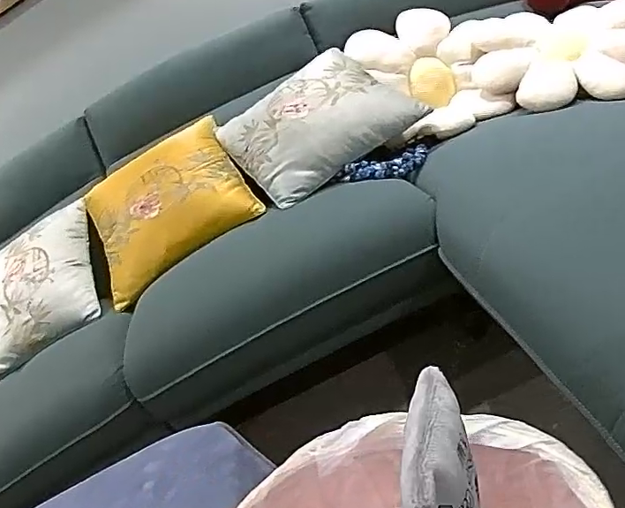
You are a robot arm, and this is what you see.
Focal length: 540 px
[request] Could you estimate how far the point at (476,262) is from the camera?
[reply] approx. 0.84 m
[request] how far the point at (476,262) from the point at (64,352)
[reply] approx. 0.95 m
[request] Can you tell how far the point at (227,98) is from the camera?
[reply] approx. 1.58 m
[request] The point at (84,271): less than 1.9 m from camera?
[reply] yes
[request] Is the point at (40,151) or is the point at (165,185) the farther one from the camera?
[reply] the point at (40,151)
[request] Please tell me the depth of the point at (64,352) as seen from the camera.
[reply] approx. 1.20 m
